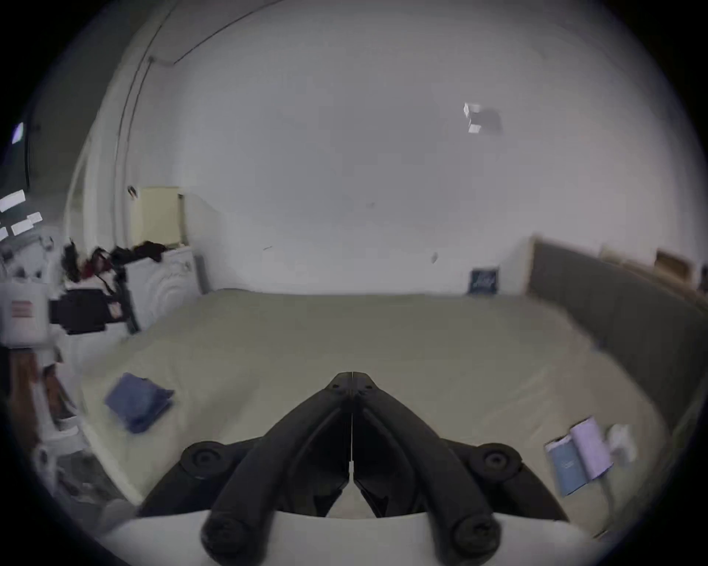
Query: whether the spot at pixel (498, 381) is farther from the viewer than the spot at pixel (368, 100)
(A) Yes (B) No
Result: (B) No
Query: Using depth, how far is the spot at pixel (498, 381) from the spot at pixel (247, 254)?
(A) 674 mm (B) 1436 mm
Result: (B) 1436 mm
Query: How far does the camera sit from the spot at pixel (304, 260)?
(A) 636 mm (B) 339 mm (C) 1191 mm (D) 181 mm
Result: (C) 1191 mm
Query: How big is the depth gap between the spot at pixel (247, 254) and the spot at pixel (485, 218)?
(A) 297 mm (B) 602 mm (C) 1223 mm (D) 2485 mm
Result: (A) 297 mm
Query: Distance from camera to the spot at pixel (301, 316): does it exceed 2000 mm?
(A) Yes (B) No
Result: (B) No
